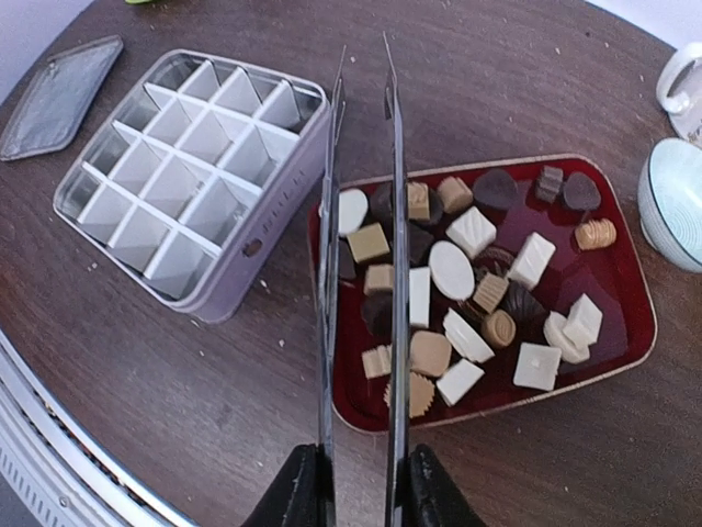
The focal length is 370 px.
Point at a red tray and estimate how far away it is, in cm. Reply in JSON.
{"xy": [608, 273], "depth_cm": 24.1}
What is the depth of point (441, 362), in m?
0.22
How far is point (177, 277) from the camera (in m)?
0.24
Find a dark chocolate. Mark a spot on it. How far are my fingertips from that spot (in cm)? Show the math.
Where the fingertips would meet: at (362, 460), depth: about 9.2 cm
Dark chocolate: at (376, 307), depth: about 22.3 cm
Ahead = object depth - fingertip depth = 22.3 - 9.2 = 13.1 cm
Right of the fingertips: about 1.0 cm
Down from the fingertips: about -2.6 cm
Distance = sqrt(ahead^2 + right^2 + down^2) = sqrt(13.1^2 + 1.0^2 + (-2.6)^2) = 13.4 cm
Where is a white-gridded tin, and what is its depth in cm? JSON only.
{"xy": [187, 187], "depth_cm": 27.1}
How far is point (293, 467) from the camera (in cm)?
7.8
